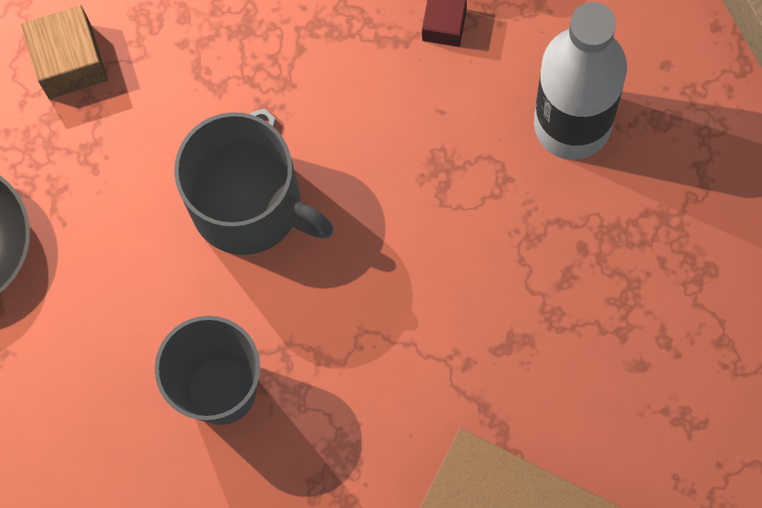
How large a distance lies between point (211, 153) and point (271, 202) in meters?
0.059

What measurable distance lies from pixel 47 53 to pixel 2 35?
0.073m

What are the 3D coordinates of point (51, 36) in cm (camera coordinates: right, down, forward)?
(-24.9, -16.4, 162.9)

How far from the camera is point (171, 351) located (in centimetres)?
154.1

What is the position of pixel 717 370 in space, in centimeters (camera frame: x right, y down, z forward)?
(25.0, 8.7, 160.6)

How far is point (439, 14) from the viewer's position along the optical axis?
1643mm

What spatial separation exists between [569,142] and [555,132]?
0.050 feet

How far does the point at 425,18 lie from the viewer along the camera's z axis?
1.643m

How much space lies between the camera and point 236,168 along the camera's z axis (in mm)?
1647

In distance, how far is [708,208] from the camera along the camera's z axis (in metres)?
1.634

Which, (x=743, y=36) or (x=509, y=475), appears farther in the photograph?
(x=743, y=36)

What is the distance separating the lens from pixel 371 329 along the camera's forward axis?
5.316ft

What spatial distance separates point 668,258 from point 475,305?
15.0cm

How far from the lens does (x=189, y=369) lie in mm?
1596

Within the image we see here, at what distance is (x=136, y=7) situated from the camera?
168.3cm
